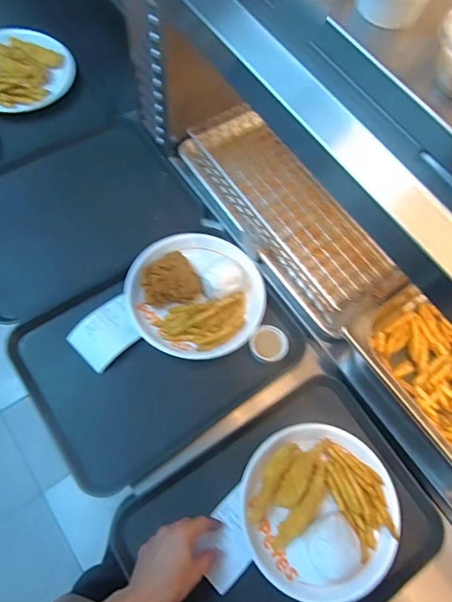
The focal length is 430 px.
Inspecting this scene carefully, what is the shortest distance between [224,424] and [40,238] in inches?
18.27

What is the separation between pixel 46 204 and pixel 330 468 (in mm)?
661

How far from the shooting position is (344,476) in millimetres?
612

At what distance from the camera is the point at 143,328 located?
68.8cm

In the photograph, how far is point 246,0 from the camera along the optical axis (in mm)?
438

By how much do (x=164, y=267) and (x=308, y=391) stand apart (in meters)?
0.302

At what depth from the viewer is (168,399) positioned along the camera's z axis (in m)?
0.664

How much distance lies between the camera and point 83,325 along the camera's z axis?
0.673 m

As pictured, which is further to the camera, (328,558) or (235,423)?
(235,423)

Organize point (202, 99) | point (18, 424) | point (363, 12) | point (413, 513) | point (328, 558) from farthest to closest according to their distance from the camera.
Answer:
point (18, 424) > point (202, 99) > point (413, 513) > point (328, 558) > point (363, 12)

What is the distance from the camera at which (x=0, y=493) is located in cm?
129.0

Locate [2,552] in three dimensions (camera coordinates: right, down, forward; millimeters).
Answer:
(-639, 719, 1231)

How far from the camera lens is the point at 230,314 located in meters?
0.711

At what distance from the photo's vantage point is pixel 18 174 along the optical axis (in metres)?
0.794

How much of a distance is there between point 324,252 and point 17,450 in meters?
1.148

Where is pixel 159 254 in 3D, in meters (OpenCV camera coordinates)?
(-0.113, -0.079, 0.730)

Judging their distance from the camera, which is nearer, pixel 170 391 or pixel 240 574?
pixel 240 574

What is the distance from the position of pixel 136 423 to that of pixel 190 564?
0.212 metres

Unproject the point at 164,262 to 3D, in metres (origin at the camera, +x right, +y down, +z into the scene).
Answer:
(-0.099, -0.063, 0.700)

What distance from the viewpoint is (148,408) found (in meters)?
0.664

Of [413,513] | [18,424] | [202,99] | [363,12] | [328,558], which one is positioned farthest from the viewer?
[18,424]

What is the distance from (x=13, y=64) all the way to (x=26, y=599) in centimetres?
133.0

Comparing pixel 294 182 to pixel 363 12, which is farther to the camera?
pixel 294 182
